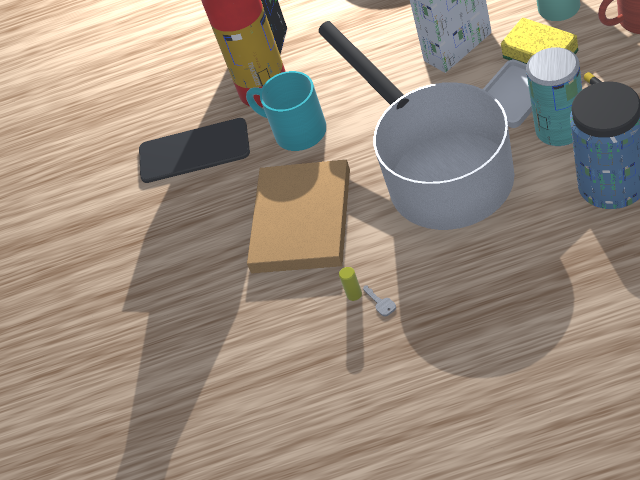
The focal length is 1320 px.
the phone at x=194, y=150 z-depth	1.86 m.
depth reading for the box at x=299, y=217	1.72 m.
depth reading for the can at x=553, y=93	1.64 m.
farther target (pixel x=590, y=91, pixel x=181, y=1)	Pixel x=181, y=1.
greater camera distance (the jar at x=607, y=144, pixel x=178, y=45)	Pixel x=178, y=45.
direct distance pixel x=82, y=461–pixel x=562, y=126	0.73 m.
camera range to pixel x=186, y=170	1.84 m.
measured depth of pixel x=82, y=461	1.59 m.
